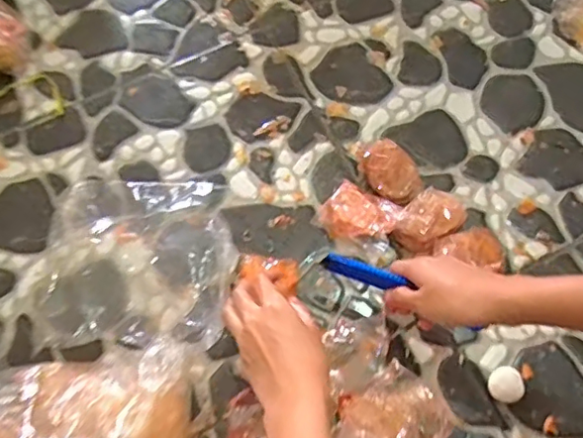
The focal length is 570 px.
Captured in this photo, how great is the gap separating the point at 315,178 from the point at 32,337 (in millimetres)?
332

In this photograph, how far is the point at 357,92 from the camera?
0.653 m

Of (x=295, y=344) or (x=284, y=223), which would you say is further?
(x=284, y=223)

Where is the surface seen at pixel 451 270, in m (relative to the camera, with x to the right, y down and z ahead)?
(0.123, 0.039, 0.432)

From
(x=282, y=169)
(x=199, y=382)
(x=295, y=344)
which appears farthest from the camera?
(x=282, y=169)

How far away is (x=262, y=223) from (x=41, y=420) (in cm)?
27.3

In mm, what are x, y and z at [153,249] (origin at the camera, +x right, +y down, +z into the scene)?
(-143, 31, 592)

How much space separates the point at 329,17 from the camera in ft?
2.256

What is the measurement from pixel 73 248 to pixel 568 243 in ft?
1.661

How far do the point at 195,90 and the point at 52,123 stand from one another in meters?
0.164

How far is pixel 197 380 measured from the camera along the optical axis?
546 millimetres

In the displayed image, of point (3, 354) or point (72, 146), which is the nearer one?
point (3, 354)

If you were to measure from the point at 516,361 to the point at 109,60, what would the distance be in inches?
21.90

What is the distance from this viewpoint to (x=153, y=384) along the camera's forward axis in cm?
45.5

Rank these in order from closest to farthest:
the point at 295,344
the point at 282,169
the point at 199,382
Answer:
the point at 295,344, the point at 199,382, the point at 282,169

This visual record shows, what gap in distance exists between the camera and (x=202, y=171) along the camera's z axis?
0.624 metres

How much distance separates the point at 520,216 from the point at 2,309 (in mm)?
540

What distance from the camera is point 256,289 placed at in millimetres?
469

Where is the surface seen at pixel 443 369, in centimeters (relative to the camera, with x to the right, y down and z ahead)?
(14.6, 14.4, 53.9)

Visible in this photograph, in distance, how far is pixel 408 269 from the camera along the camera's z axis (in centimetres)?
46.1

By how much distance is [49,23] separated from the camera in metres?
0.695

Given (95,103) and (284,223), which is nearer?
(284,223)

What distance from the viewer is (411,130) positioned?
63.1cm
